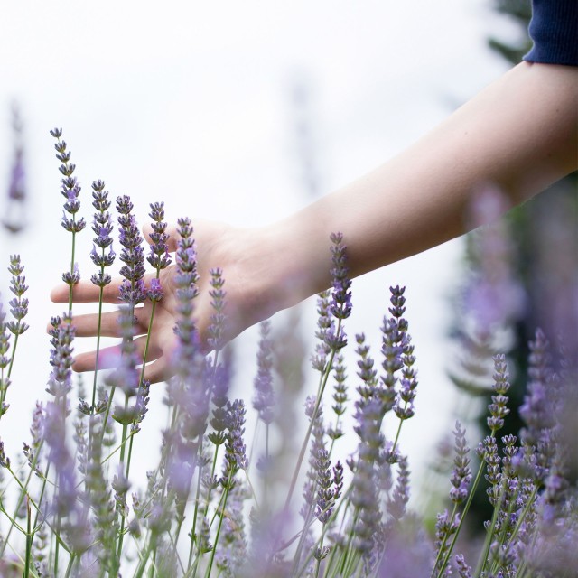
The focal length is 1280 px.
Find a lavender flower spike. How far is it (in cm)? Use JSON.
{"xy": [130, 255], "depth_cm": 90.7}
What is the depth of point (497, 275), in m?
0.69
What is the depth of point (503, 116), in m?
0.93
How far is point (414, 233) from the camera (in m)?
0.96
